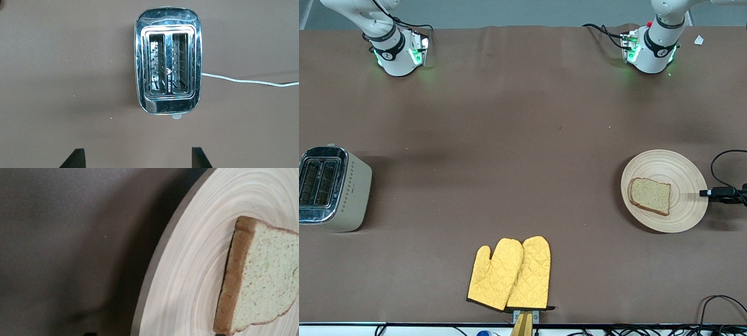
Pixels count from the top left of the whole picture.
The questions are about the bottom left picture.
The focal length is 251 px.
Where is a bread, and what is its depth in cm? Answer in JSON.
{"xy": [269, 274], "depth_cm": 26.7}
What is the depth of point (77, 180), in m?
0.143
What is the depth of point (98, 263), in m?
0.163
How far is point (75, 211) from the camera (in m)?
0.145
